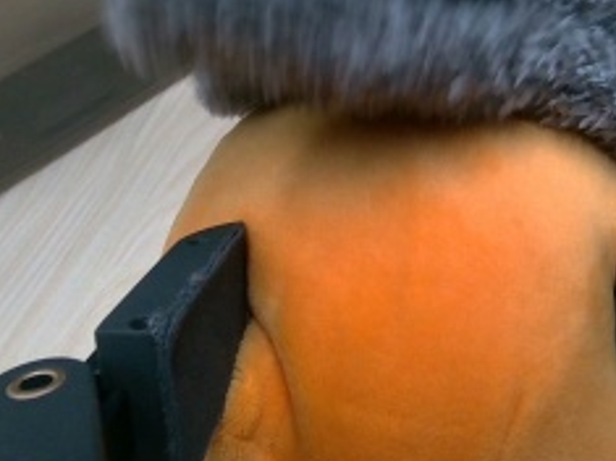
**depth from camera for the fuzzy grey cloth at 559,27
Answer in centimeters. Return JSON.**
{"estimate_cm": 9.7}

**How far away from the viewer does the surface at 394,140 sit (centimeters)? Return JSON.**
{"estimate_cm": 8.9}

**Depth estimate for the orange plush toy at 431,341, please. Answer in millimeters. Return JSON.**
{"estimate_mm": 80}

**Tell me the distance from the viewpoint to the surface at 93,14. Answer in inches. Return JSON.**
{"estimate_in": 11.6}

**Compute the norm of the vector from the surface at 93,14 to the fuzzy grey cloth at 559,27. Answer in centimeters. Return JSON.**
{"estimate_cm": 25.9}

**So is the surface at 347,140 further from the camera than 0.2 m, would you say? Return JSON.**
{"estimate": false}

